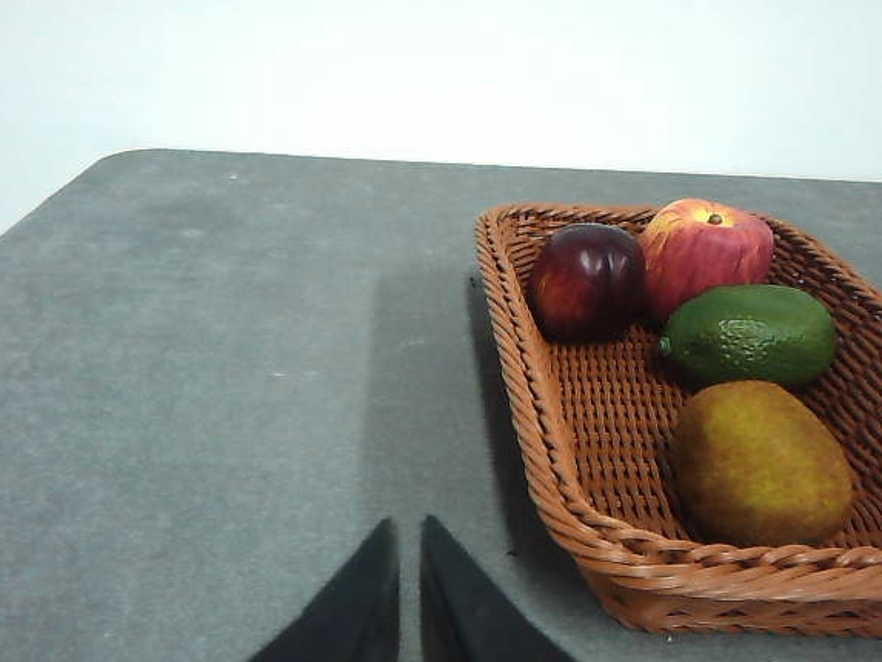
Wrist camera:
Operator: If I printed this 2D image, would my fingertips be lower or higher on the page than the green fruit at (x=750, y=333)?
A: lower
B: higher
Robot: A
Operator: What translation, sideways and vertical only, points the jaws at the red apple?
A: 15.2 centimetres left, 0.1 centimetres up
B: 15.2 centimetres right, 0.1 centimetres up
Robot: B
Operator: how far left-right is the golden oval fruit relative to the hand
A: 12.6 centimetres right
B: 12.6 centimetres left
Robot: A
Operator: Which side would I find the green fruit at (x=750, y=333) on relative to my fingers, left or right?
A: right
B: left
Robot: A
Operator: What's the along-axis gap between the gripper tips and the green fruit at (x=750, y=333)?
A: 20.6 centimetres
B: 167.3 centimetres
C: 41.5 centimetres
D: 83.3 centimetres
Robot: A
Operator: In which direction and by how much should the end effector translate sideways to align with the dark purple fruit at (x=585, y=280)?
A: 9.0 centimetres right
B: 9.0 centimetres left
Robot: A
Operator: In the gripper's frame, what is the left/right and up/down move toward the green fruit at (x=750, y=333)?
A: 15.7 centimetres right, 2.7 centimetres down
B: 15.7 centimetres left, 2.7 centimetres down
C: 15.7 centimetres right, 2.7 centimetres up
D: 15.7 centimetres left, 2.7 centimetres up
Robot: A
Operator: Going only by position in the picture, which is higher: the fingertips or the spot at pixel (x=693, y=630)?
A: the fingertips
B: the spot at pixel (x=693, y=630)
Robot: A
